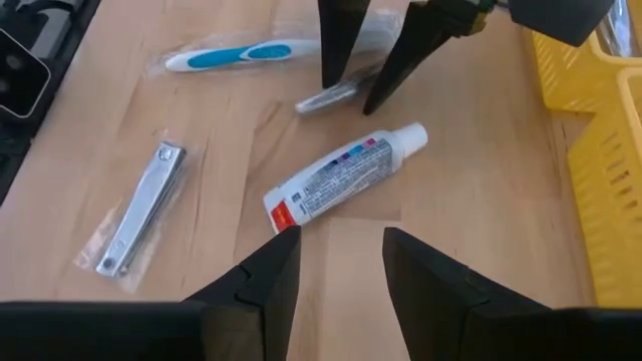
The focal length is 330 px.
<question>wondering how long the white toothpaste tube is
Round it. Tell me briefly.</question>
<answer>My estimate is 10 cm.</answer>
<question>Jaw opening for the white toothpaste tube? Round it. Tell me briefly.</question>
<answer>My estimate is 3 cm.</answer>
<question>Tell me the distance from the viewpoint to the white toothpaste tube. Round it. Tell me briefly.</question>
<answer>About 17 cm.</answer>
